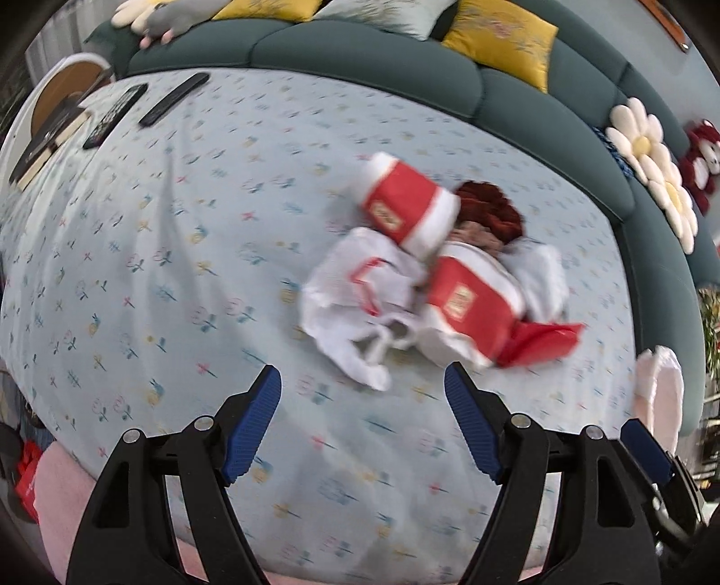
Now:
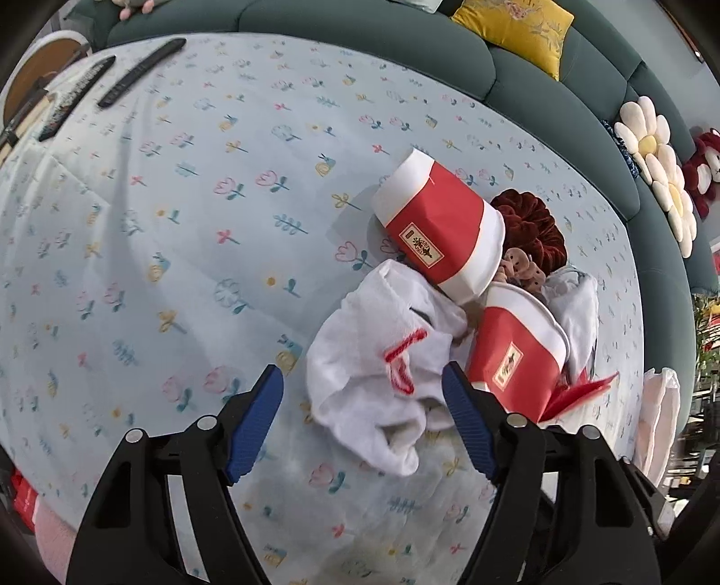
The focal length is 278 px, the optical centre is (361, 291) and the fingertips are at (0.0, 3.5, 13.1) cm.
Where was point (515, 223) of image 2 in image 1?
[472, 204]
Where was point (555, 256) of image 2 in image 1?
[511, 229]
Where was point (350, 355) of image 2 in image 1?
[332, 288]
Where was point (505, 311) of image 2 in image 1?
[453, 259]
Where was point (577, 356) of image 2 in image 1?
[538, 308]
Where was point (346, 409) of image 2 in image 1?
[329, 328]
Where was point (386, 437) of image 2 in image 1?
[359, 352]
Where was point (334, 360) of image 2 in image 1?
[320, 290]
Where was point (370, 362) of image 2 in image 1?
[346, 291]
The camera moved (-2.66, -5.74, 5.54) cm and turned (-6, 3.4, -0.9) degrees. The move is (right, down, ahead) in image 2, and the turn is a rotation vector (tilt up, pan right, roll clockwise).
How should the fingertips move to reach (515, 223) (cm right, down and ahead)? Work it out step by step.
Same point in image 1: (472, 204)
Lens distortion: too large to triangulate
Estimated depth ≈ 19.3 cm
Right of the camera ≈ 12.3 cm
Down from the camera ≈ -5.4 cm
Offset = (right, down, depth) − fingertips = (12.3, -5.4, 19.3) − (0.0, 3.5, 13.1) = (12.3, -8.9, 6.2) cm
Between the fingers? no
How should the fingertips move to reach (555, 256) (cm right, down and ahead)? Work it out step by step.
Same point in image 1: (511, 229)
Lens distortion: too large to triangulate
Estimated depth ≈ 19.5 cm
Right of the camera ≈ 16.7 cm
Down from the camera ≈ -3.0 cm
Offset = (right, down, depth) − fingertips = (16.7, -3.0, 19.5) − (0.0, 3.5, 13.1) = (16.7, -6.5, 6.4) cm
Between the fingers? no
